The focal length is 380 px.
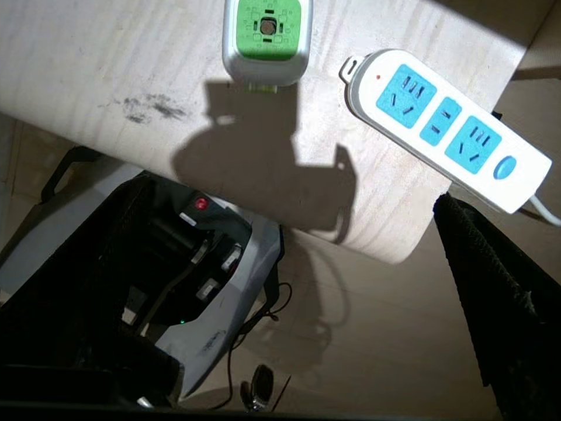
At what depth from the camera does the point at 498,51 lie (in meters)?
0.302

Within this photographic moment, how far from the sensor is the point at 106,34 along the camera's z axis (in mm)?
279

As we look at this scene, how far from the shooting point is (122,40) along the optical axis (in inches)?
11.08

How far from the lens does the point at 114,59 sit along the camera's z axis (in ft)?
0.935

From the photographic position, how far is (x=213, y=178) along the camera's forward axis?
327mm

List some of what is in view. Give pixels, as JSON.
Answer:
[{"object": "white power strip", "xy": [446, 129]}]

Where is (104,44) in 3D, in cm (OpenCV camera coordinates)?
(-13.4, -12.7, 28.2)

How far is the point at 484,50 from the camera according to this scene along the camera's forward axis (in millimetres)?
302

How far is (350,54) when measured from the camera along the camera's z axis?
302mm

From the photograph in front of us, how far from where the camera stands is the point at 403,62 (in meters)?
0.281

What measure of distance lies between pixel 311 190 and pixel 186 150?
0.113 m

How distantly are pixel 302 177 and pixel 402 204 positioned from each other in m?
0.094

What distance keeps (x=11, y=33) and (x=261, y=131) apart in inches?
7.94

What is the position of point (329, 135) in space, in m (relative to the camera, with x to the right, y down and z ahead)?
(0.041, -0.063, 0.323)

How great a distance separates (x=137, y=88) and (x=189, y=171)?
77 mm
